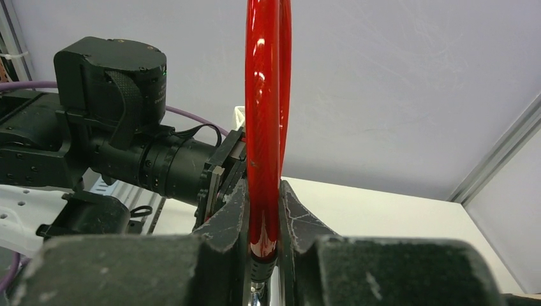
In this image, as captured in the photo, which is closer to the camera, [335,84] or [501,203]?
[335,84]

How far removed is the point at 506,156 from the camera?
2.016ft

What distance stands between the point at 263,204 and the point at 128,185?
0.49m

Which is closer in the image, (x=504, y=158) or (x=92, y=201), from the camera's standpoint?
(x=92, y=201)

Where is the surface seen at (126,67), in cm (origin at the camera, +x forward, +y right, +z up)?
(18.6, -9.7, 5.9)

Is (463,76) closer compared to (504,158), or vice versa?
(463,76)

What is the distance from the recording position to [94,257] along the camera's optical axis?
0.108 feet

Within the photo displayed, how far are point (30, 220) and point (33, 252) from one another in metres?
0.04

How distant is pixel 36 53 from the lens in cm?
51.2

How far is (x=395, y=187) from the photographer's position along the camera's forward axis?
0.71m

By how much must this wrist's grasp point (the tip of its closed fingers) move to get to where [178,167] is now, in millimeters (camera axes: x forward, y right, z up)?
(74, -72, 6)

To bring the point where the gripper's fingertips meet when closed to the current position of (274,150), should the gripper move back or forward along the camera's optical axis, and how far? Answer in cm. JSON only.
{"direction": "back", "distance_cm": 4.3}

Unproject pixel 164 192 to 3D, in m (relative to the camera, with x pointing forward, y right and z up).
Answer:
(0.229, -0.087, -0.032)

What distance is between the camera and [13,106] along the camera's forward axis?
23.1 centimetres

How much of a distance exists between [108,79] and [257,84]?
0.14 metres

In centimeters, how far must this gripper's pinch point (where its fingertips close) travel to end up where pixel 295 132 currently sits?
47.2

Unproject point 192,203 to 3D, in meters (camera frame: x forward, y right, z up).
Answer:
(0.230, -0.064, -0.042)

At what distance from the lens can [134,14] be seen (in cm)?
46.9

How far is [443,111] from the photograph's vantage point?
1.884 ft

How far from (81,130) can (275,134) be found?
19.3 centimetres

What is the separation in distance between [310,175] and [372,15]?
374mm

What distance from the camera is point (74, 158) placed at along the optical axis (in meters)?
0.22

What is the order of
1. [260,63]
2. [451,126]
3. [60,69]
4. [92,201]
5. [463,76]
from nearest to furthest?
1. [260,63]
2. [60,69]
3. [92,201]
4. [463,76]
5. [451,126]

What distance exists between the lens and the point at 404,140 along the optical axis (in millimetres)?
623

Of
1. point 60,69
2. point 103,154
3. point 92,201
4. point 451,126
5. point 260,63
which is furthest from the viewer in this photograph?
point 451,126

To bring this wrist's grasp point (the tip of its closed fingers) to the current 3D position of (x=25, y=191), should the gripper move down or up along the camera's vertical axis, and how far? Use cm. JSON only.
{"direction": "down", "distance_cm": 2.5}

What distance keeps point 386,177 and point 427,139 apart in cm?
13.1
